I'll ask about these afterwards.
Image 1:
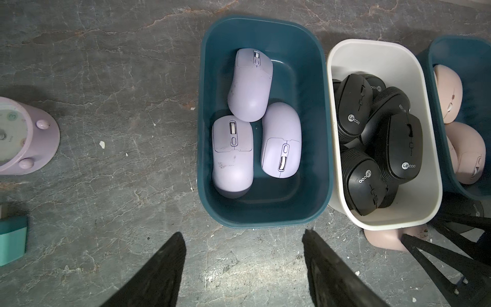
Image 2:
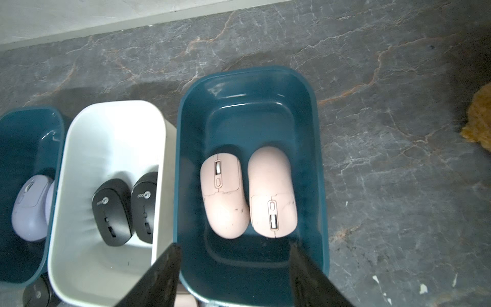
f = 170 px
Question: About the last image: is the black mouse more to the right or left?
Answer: left

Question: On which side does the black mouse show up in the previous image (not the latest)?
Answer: right

